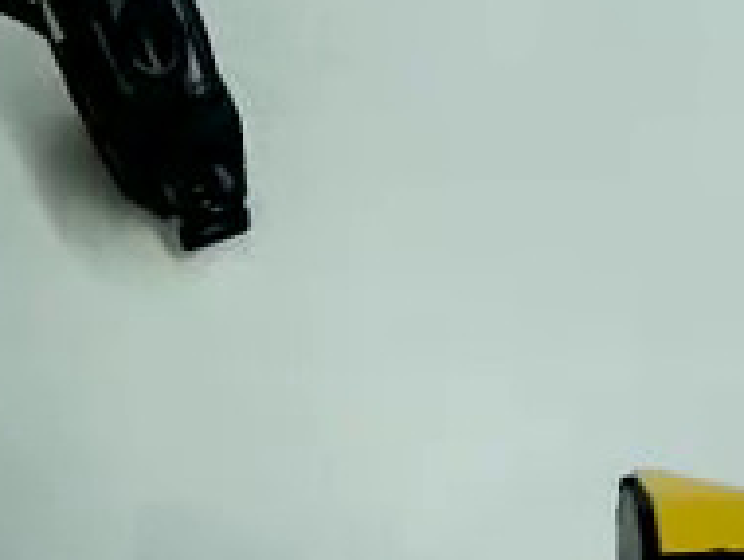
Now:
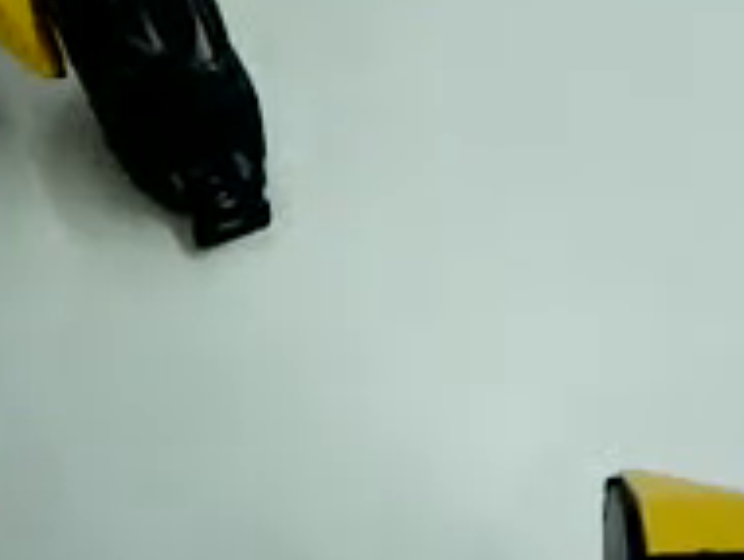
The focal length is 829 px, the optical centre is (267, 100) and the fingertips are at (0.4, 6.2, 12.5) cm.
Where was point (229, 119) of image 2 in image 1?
[216, 135]
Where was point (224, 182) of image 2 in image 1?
[207, 190]
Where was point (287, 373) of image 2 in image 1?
[268, 368]
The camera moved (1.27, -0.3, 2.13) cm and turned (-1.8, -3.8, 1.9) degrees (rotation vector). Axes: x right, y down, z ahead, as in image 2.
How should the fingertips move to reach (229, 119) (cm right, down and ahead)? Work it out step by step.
In image 1: (216, 135)
Lens distortion: small
With the camera's turn undone = (216, 135) rotated by (1.8, 3.8, -1.9) degrees = (272, 110)
Parallax in x = 272 − 229 = 43 px
Pixels from centre = 272 − 267 = 5 px
Depth = (focal length × move right − pixels from centre × move ahead) ÷ parallax = (829 × 1.27 − 5 × 2.13) ÷ 43 = (1052.83 − 10.65) ÷ 43 = 1042.18 ÷ 43 = 24.2 cm
Right of the camera = (x − centre x) × depth ÷ focal length = (229 − 267) × 24.2 ÷ 829 = -1.1 cm
Down from the camera = (y − centre y) × depth ÷ focal length = (119 − 100) × 24.2 ÷ 829 = 0.6 cm
From the fingertips = (right, down, depth) − fingertips = (-1.1, 0.6, 24.2) − (0.4, 6.2, 12.5) = (-1.5, -5.6, 11.7) cm
Between the fingers? no
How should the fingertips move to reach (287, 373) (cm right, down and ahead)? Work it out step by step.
In image 1: (268, 368)
Lens distortion: small
With the camera's turn undone = (268, 368) rotated by (1.8, 3.8, -1.9) degrees = (331, 339)
Parallax in x = 331 − 287 = 44 px
Pixels from centre = 331 − 267 = 64 px
Depth = (focal length × move right − pixels from centre × move ahead) ÷ parallax = (829 × 1.27 − 64 × 2.13) ÷ 44 = (1052.83 − 136.32) ÷ 44 = 916.51 ÷ 44 = 20.8 cm
Right of the camera ≈ 0.5 cm
Down from the camera ≈ 7.1 cm
From the fingertips = (right, down, depth) − fingertips = (0.5, 7.1, 20.8) − (0.4, 6.2, 12.5) = (0.1, 0.9, 8.3) cm
Between the fingers? no
